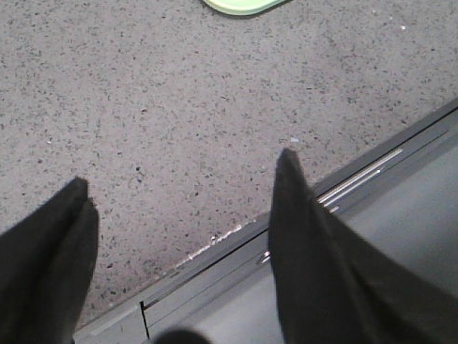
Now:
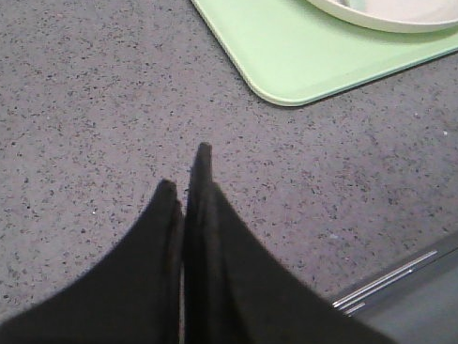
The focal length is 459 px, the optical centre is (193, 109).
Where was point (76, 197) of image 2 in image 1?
[29, 129]
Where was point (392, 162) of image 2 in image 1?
[350, 61]
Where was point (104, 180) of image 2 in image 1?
[57, 109]
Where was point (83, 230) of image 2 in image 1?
[39, 160]
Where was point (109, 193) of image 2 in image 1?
[63, 121]
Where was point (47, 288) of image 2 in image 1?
[8, 219]
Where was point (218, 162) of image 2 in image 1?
[174, 79]
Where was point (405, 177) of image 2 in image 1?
[364, 75]
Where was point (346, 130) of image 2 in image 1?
[304, 34]
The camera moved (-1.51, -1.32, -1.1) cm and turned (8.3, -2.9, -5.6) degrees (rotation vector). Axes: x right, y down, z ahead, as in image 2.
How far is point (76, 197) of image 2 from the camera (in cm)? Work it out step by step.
In image 1: (29, 129)
Lens distortion: small
With the camera's turn undone = (29, 129) rotated by (-8.3, 2.9, 5.6) degrees = (48, 180)
Disparity in x = 48 - 76 = -28 px
Pixels from centre = 48 - 193 = -145 px
Depth = (focal length * move right - pixels from centre * move ahead) / disparity = (459 * (-1.51) - (-145) * (-1.1)) / (-28) = (-693.09 - 159.5) / (-28) = -852.59 / (-28) = 30.4 cm
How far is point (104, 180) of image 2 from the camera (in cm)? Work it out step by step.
In image 1: (57, 109)
Lens distortion: small
With the camera's turn undone = (57, 109) rotated by (-8.3, 2.9, 5.6) degrees = (78, 163)
Disparity in x = 78 - 104 = -26 px
Pixels from centre = 78 - 193 = -115 px
Depth = (focal length * move right - pixels from centre * move ahead) / disparity = (459 * (-1.51) - (-115) * (-1.1)) / (-26) = (-693.09 - 126.5) / (-26) = -819.59 / (-26) = 31.5 cm
